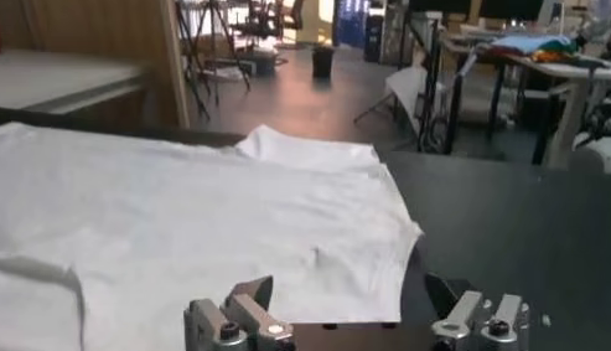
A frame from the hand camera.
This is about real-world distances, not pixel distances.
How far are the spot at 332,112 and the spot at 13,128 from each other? about 3327 mm
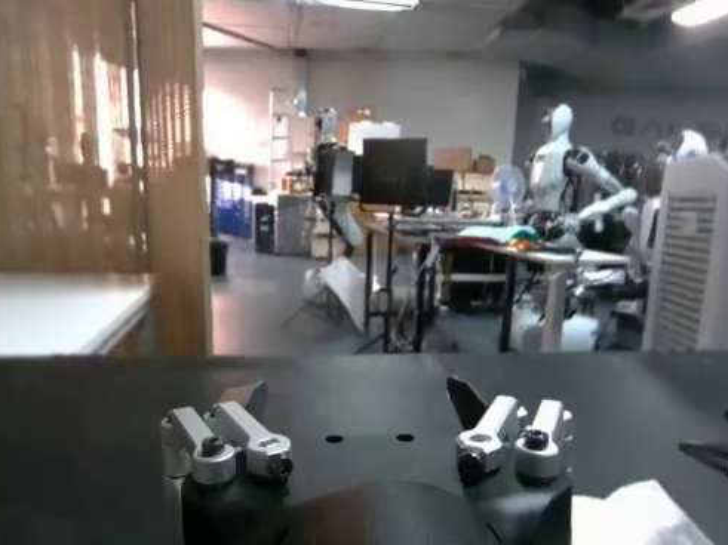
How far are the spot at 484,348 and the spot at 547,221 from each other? about 921 mm
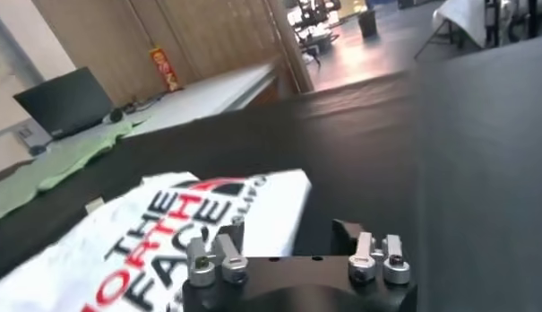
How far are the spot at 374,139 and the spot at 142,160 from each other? about 497 mm
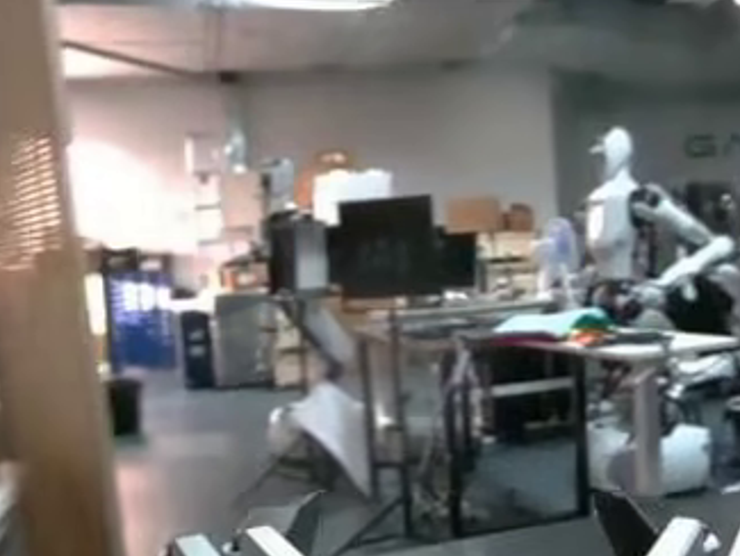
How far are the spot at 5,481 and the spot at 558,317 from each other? about 1444 mm
